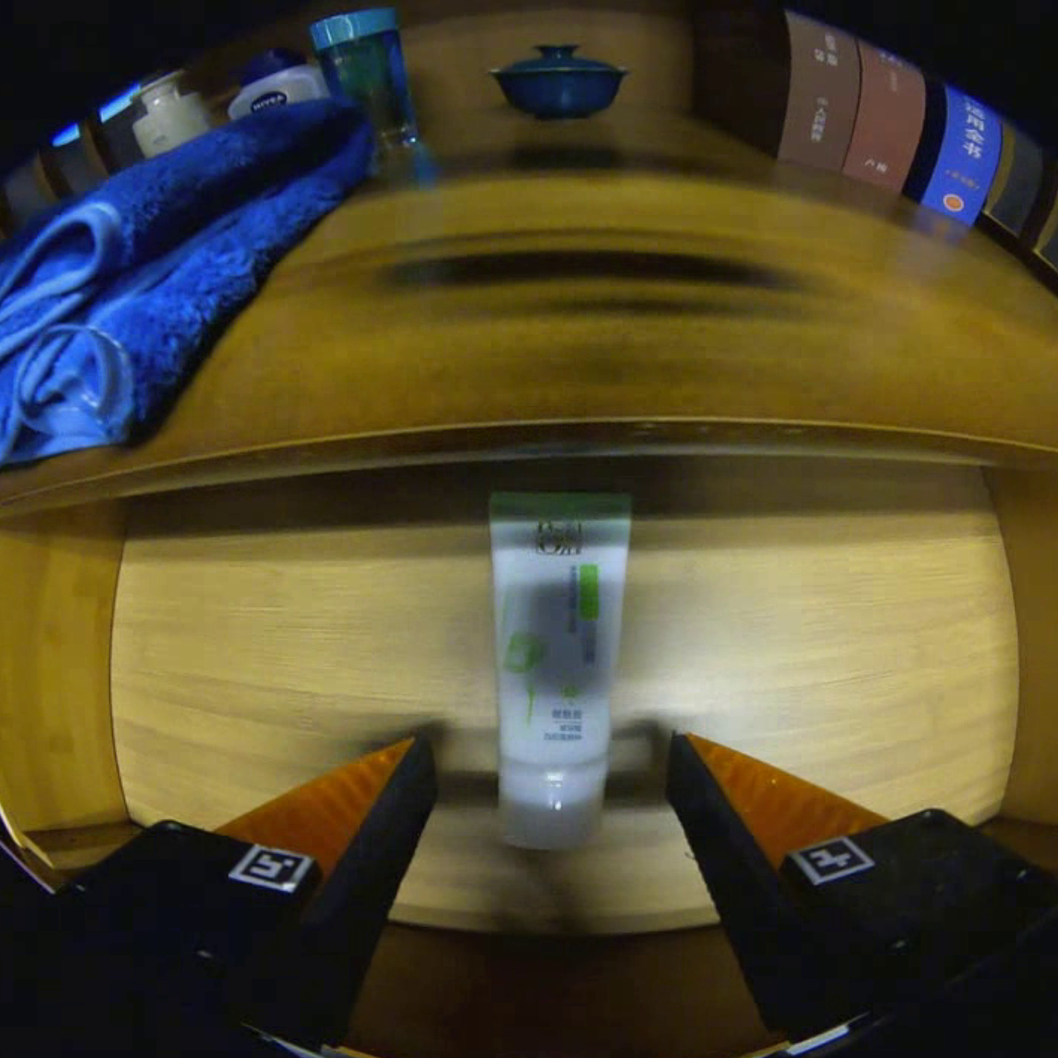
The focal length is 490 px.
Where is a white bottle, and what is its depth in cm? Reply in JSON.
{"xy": [561, 531], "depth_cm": 18.6}
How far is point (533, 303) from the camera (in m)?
0.081
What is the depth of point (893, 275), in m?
0.086
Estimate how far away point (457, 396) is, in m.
0.075
